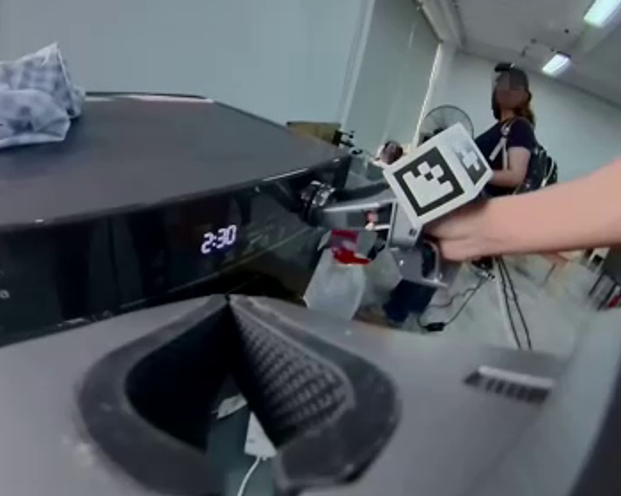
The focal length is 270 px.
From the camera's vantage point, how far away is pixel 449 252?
30.1cm

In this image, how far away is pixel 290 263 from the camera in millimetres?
397

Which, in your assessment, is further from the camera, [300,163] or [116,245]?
[300,163]

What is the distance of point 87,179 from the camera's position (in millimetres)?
156

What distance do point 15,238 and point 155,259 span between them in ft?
0.35

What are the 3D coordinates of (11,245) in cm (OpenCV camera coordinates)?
(-17.1, 1.3, 9.9)

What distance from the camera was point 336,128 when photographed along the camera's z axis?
1.76 m

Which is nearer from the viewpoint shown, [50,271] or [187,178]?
[50,271]

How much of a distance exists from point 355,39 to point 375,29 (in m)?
0.62

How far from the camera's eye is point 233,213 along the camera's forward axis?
241 millimetres

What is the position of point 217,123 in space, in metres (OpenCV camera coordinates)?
(-0.150, -0.206, 0.392)

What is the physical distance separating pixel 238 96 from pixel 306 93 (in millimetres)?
509

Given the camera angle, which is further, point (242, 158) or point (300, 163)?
point (300, 163)

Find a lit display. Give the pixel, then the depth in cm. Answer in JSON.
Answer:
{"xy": [219, 240], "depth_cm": 24.3}

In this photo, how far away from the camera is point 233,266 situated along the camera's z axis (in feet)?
0.94

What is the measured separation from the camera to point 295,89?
1265mm

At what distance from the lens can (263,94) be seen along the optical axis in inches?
43.50

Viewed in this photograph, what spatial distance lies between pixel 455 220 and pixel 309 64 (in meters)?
1.36
